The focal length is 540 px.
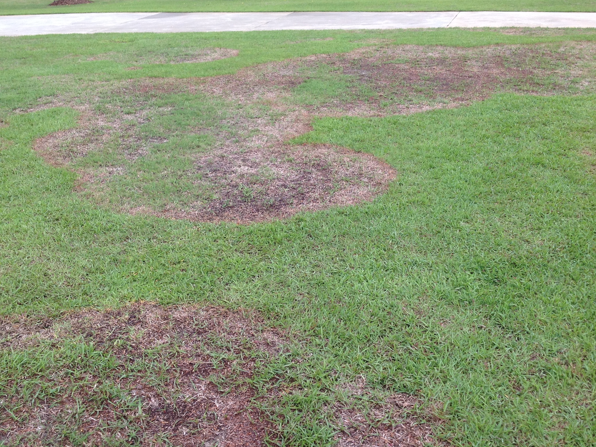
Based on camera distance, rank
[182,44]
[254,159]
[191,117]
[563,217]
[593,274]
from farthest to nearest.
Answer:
[182,44] > [191,117] > [254,159] > [563,217] > [593,274]

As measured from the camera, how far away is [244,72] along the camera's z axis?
8.79 meters

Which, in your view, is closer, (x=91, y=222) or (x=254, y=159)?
(x=91, y=222)

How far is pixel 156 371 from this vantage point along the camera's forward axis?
261cm

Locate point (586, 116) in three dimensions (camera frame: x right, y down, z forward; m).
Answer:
(3.24, -1.20, 5.96)

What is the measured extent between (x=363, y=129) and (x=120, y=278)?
3.44m

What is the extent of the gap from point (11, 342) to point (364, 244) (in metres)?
2.15

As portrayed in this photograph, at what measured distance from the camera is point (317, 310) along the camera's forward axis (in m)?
2.98

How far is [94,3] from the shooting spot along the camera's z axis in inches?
835

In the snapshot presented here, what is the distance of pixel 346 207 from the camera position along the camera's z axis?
416 centimetres

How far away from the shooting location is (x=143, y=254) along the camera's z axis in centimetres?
359

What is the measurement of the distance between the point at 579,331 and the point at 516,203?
5.16 ft

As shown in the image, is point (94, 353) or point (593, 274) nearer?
point (94, 353)

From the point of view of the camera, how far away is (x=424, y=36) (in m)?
11.1

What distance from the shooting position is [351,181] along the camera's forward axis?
460 centimetres

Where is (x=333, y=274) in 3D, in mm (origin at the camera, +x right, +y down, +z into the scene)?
(220, 315, 3309)

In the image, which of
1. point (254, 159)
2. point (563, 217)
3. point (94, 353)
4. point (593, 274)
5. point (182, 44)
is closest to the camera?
point (94, 353)

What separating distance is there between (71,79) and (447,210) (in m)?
6.92

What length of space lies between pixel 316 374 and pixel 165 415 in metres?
0.70

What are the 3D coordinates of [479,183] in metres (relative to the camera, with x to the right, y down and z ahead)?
(1.52, -0.34, 4.46)

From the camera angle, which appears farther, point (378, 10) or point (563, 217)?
point (378, 10)

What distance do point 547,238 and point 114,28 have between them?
44.0ft

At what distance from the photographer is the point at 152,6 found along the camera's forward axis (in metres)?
19.0
